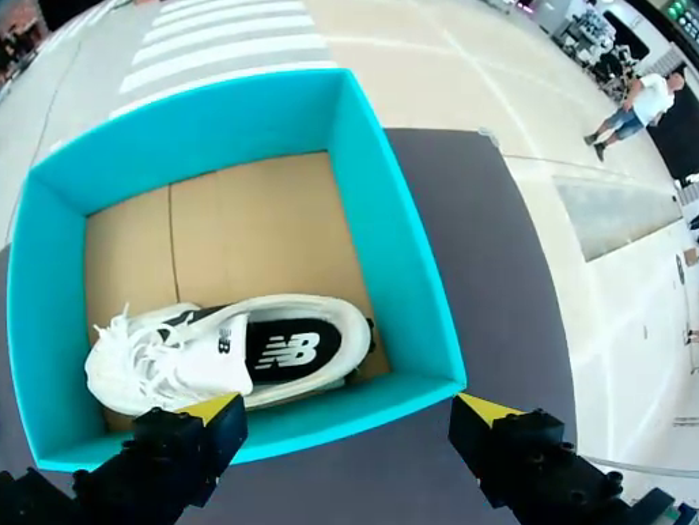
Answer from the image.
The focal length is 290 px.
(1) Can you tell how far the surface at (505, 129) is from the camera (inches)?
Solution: That's 66.2 in.
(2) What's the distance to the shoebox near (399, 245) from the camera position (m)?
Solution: Depth: 0.222 m.
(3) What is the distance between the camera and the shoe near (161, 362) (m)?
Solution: Depth: 0.179 m.
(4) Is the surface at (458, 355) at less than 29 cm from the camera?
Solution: yes
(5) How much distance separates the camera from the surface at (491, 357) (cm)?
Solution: Depth: 32.5 cm.
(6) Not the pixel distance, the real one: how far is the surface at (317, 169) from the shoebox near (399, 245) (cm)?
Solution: Around 18.2 cm, point to point.
